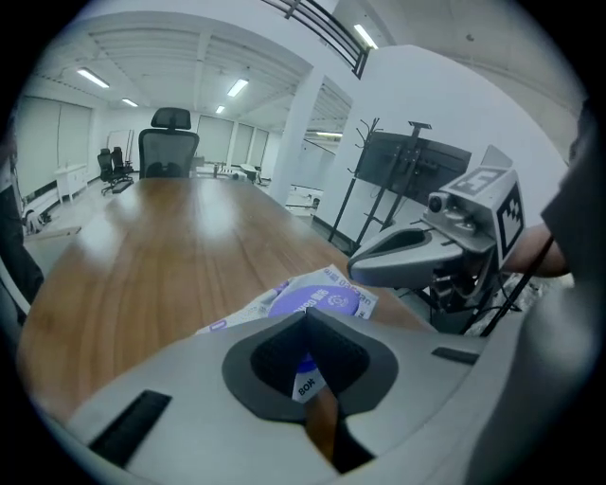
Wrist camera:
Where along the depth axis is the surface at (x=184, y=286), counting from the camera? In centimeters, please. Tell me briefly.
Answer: The distance from the camera to the surface at (x=184, y=286) is 14.9cm.
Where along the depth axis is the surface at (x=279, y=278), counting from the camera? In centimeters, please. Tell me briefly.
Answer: The distance from the camera to the surface at (x=279, y=278) is 22.0cm.
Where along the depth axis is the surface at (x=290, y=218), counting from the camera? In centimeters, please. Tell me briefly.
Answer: The distance from the camera to the surface at (x=290, y=218) is 45.1cm.
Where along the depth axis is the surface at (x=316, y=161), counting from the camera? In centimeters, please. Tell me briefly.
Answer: The distance from the camera to the surface at (x=316, y=161) is 259.1cm.
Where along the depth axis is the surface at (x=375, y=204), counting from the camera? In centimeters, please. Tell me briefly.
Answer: The distance from the camera to the surface at (x=375, y=204) is 141.7cm.
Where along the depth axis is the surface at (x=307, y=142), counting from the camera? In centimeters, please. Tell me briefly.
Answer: The distance from the camera to the surface at (x=307, y=142) is 224.8cm.
